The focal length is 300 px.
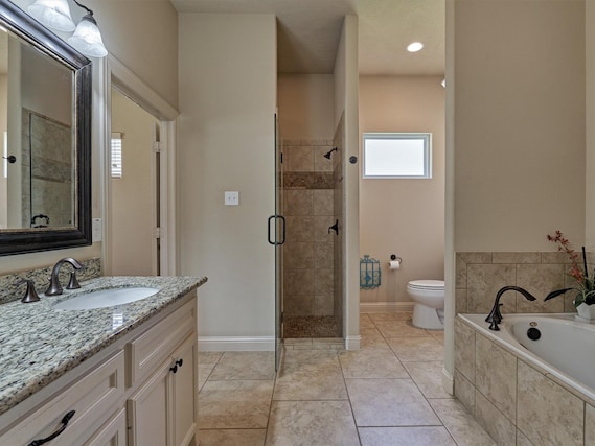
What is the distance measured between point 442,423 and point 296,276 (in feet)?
6.40

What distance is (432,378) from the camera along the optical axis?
6.54 feet

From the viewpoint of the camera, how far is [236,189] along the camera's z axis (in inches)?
99.4

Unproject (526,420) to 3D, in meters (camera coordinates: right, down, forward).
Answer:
(0.99, 0.85, 1.23)

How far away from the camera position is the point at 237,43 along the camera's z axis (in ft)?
8.24

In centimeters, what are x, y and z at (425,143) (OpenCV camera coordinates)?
(150, -93, 341)

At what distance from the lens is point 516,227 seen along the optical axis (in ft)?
5.79

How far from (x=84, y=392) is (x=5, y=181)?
0.93m

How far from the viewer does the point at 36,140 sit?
1.28 m

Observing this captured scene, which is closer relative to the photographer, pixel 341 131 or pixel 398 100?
pixel 341 131

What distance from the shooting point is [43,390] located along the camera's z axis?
23.4 inches

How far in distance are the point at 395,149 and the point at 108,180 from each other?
9.40ft

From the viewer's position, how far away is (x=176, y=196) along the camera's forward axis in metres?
2.46

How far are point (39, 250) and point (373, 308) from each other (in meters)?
3.02

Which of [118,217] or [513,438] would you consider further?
[118,217]

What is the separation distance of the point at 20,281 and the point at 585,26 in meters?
3.20

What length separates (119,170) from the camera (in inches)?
119

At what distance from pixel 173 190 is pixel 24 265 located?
133 centimetres

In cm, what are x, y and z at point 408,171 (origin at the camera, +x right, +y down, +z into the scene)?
(131, -60, 341)

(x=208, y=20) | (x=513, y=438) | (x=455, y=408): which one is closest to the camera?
(x=513, y=438)

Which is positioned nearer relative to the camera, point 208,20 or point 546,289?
point 546,289

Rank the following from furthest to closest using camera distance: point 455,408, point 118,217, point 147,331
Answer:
point 118,217, point 455,408, point 147,331

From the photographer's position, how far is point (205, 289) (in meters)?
2.53
